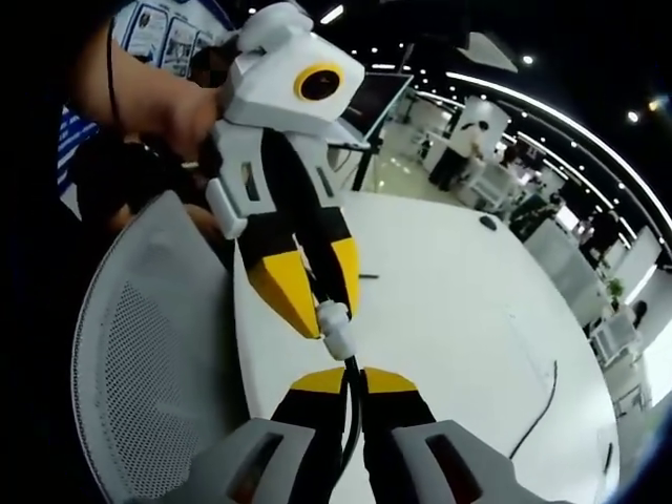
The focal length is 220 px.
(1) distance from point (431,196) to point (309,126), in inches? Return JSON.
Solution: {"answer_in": 128.6}
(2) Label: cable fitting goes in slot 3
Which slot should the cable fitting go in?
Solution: The cable fitting should go in slot 3.
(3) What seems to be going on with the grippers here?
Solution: Handling a black cable with a white fitting.
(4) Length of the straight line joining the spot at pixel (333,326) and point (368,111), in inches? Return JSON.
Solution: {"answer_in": 25.3}
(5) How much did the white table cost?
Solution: The photo can't tell me that.
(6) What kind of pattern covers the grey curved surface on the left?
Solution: It is covered in a mesh of many tiny holes.
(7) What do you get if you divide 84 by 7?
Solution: Twelve.
